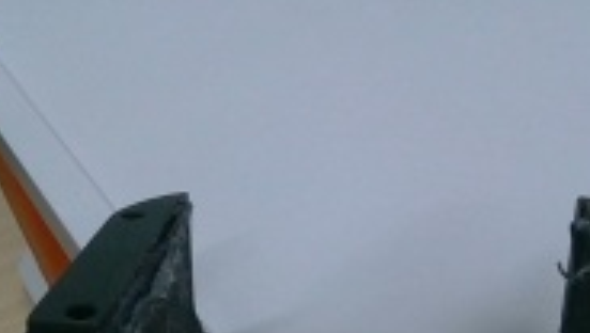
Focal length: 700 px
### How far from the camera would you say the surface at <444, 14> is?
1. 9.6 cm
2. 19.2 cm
2. 19.2 cm

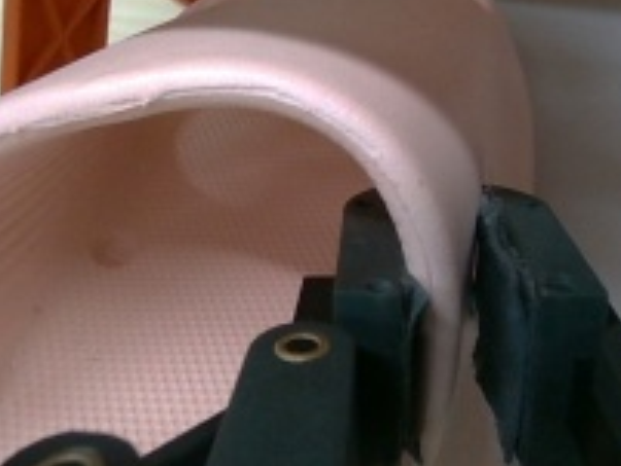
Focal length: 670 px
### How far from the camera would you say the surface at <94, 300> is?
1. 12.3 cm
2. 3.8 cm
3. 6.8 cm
1. 12.3 cm

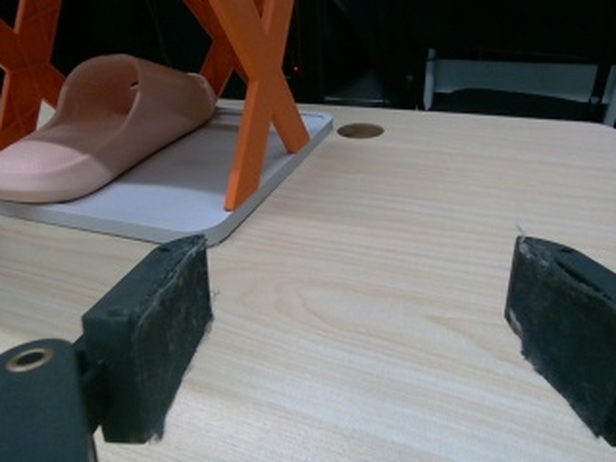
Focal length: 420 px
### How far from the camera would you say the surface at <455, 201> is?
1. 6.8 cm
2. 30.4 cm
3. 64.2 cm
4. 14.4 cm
2. 30.4 cm

